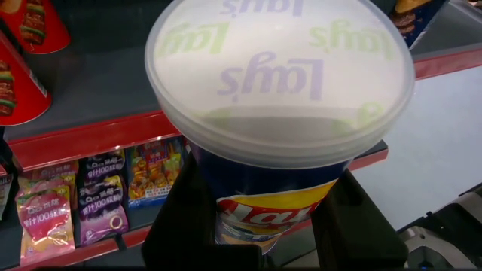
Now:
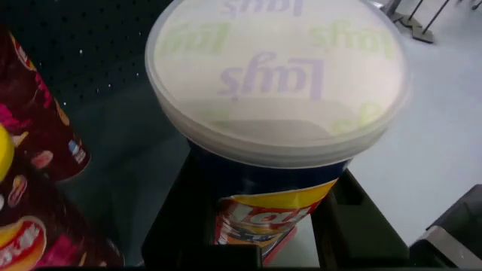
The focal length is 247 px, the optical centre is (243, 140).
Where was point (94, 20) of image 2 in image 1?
out of view
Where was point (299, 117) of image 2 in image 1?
moved
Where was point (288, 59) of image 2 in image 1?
moved
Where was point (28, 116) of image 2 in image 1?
out of view
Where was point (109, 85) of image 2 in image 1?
out of view
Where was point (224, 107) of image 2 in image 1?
moved
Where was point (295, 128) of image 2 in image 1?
moved
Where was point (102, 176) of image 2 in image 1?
hidden
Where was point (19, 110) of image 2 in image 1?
out of view
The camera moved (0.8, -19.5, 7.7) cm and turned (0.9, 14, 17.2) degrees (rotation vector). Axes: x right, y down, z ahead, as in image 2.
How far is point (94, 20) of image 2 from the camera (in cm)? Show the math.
Same point in image 1: out of view, so can't triangulate
Estimated depth: about 35.1 cm
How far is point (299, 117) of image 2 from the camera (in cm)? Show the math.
Same point in image 1: it moved, so can't triangulate
Estimated depth: about 5.3 cm
